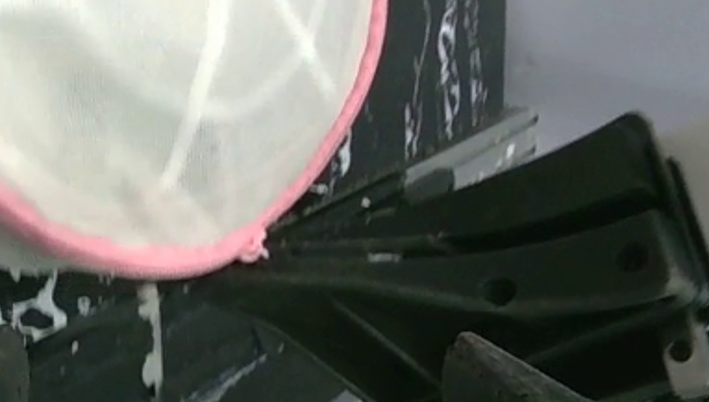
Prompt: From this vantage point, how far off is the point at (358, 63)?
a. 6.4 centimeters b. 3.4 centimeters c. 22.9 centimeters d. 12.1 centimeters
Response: c.

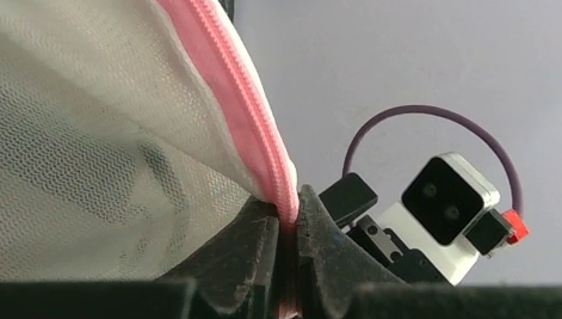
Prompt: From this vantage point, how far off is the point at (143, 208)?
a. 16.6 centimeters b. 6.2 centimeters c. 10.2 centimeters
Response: a.

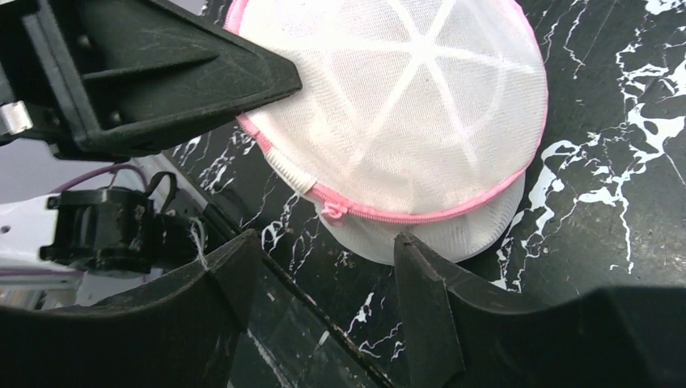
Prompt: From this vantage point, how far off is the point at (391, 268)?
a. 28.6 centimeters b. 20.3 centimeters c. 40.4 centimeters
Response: a.

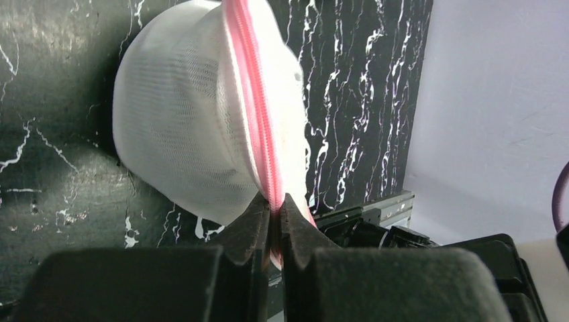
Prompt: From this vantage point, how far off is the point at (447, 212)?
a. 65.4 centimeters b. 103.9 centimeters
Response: a.

